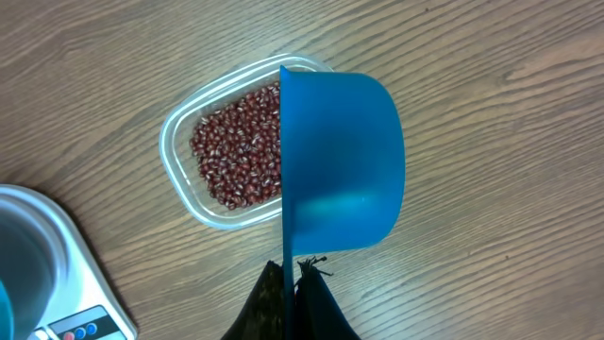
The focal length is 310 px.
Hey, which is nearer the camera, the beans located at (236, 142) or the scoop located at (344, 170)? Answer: the scoop
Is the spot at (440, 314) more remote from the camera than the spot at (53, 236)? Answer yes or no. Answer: yes
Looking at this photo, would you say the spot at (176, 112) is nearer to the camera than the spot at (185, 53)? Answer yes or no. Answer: yes
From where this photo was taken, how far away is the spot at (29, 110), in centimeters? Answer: about 31.6 cm
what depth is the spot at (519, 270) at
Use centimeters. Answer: about 34.3 cm
